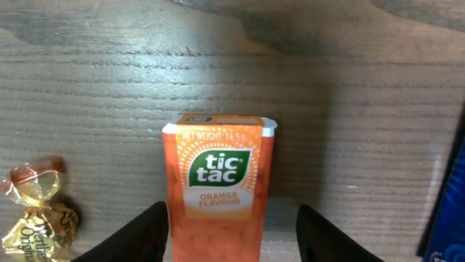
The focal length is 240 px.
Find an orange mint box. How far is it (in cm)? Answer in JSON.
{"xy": [219, 145], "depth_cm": 7.8}
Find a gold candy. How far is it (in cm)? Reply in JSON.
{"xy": [38, 240], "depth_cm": 9.2}
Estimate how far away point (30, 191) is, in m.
0.092
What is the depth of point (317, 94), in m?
0.088
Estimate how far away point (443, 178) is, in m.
0.099
